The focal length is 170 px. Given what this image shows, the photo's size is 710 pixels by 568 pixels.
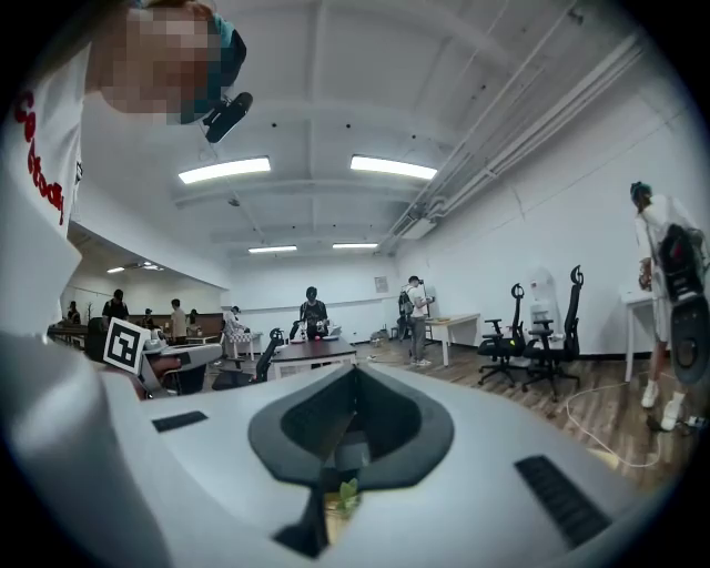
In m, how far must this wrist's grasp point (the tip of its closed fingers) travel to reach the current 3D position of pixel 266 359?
2.049

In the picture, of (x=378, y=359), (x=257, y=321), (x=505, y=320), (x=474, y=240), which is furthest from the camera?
(x=257, y=321)

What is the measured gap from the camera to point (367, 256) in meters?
5.719

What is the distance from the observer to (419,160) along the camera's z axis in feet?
8.478

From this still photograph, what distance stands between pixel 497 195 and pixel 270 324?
630.3cm

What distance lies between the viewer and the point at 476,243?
8.776 feet

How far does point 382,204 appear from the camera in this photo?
3.695 metres

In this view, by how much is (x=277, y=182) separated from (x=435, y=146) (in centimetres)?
282.5

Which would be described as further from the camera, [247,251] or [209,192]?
[247,251]

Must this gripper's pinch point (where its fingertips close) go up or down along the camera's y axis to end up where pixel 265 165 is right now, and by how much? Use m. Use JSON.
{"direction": "up", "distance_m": 1.363}

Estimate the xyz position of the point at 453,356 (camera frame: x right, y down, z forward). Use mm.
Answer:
(1874, 1439, 2756)

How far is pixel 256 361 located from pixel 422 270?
506.8 centimetres

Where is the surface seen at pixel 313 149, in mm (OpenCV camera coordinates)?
(-630, -2024, 2139)

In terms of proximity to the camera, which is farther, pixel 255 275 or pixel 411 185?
pixel 255 275

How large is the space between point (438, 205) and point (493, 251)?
4.240ft

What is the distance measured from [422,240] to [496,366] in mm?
3447

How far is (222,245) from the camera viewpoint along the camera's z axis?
3.975 m

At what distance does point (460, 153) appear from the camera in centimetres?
217.5

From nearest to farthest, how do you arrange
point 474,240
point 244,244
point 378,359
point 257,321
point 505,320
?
point 505,320
point 474,240
point 378,359
point 244,244
point 257,321

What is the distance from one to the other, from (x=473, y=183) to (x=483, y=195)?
59.5 centimetres

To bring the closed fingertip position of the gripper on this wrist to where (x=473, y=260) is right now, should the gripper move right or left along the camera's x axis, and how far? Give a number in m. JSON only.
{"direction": "right", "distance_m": 2.270}

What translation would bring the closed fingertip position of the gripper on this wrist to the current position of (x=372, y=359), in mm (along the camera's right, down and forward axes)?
(395, 1682, 3357)

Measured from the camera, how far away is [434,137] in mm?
2085

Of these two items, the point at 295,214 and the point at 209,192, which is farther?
the point at 295,214

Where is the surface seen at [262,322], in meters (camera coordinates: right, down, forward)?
(-2.867, 1.284, 4.753)

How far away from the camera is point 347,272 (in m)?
5.511

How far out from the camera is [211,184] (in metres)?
2.250
